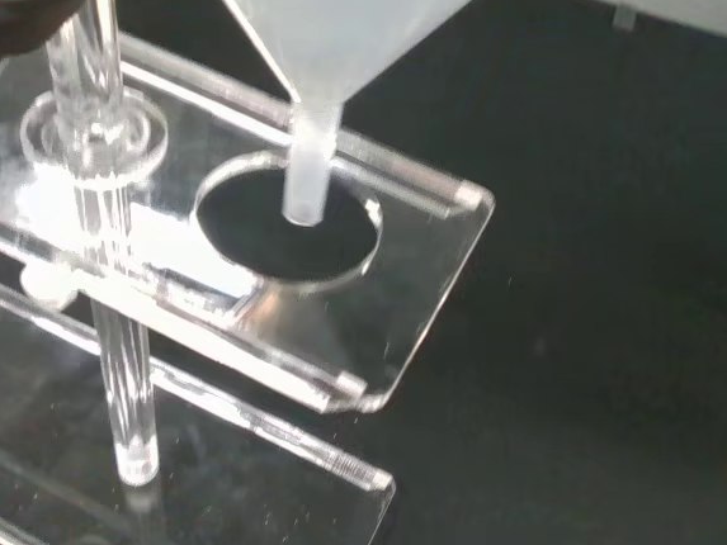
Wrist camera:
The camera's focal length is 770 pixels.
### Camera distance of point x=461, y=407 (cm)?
Looks like 37.9 cm.

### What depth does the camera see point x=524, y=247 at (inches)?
Somewhere near 18.3 in.

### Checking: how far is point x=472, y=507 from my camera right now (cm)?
Around 34.4 cm.

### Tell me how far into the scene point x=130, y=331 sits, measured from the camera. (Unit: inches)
10.0 in, roughly.

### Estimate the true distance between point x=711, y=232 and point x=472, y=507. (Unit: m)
About 0.269 m, straight-line.

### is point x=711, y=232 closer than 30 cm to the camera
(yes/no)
no

